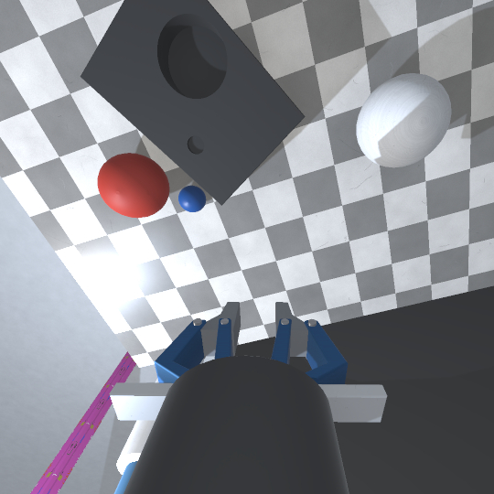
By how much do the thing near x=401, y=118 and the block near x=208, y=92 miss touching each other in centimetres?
4.6
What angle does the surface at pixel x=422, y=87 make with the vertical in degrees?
50
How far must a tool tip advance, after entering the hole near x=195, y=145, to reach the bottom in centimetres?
0.3
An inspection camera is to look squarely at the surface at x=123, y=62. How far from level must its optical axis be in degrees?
90
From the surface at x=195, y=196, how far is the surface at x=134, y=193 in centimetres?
5.1
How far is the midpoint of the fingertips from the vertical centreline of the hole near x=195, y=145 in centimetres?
11.1
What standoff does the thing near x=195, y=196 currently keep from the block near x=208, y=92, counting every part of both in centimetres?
1.8
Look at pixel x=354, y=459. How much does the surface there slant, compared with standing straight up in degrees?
0
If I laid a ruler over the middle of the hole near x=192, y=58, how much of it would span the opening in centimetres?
4.5
